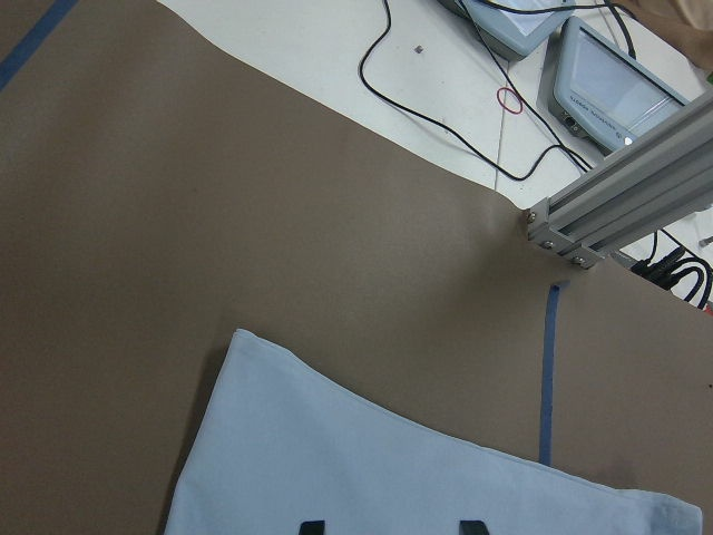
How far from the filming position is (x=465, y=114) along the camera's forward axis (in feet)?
2.080

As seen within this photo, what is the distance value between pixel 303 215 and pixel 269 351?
9.7cm

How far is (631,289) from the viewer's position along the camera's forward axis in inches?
18.22

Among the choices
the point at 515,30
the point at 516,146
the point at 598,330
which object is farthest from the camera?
the point at 515,30

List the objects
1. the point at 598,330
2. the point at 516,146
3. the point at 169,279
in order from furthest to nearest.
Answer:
the point at 516,146, the point at 598,330, the point at 169,279

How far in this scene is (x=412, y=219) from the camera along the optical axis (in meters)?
0.384

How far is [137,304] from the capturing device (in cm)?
27.5

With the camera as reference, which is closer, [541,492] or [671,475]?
[541,492]

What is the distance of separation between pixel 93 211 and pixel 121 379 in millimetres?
95

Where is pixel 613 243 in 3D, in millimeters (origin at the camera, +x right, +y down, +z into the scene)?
(201, -21, 406)

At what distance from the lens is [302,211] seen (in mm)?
345

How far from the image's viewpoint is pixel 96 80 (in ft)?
1.036

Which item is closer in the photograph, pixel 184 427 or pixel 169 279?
pixel 184 427

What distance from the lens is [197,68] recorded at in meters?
0.352

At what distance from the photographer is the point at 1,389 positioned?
23.5cm

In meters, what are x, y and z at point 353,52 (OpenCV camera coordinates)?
(-0.004, -0.248, 0.591)

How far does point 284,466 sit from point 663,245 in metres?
0.624

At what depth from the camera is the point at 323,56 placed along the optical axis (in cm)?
56.8

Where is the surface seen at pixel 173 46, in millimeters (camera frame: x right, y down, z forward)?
(-124, -152, 350)

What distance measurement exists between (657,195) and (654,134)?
43 millimetres

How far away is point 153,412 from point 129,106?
0.612ft

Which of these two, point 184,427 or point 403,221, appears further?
point 403,221

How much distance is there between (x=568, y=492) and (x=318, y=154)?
287 mm
